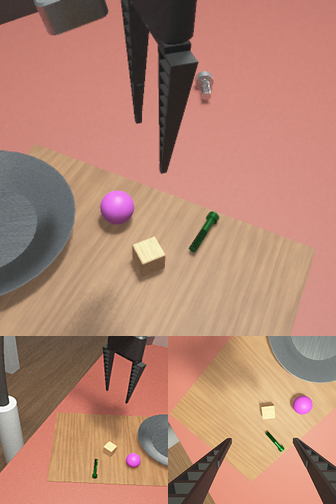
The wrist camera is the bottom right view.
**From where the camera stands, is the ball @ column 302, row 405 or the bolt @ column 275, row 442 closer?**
Looks like the ball.

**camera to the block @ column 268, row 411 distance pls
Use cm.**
31.6 centimetres or so.

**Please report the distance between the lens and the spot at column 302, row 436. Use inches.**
Approximately 14.0 inches.

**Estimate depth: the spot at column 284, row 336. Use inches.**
Approximately 11.6 inches.

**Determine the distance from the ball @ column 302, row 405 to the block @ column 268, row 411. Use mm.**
Close to 75 millimetres.

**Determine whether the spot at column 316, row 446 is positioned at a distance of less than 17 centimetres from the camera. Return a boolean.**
False

